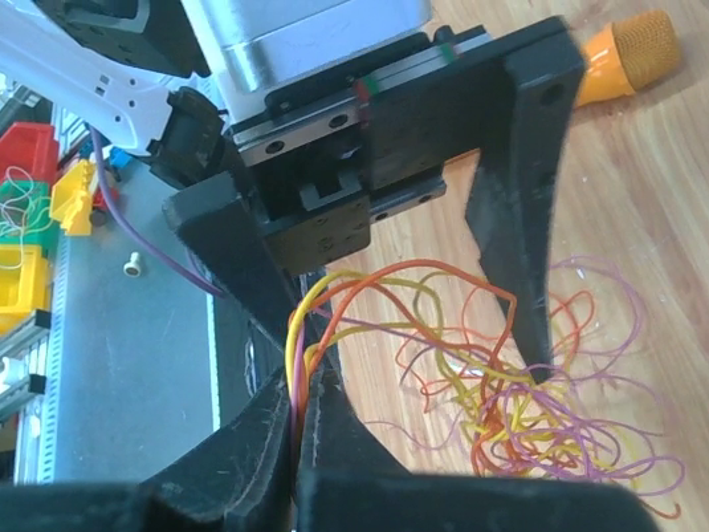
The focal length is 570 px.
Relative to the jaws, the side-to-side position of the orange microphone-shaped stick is 20.5 cm right.
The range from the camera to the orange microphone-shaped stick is 36.1 cm.
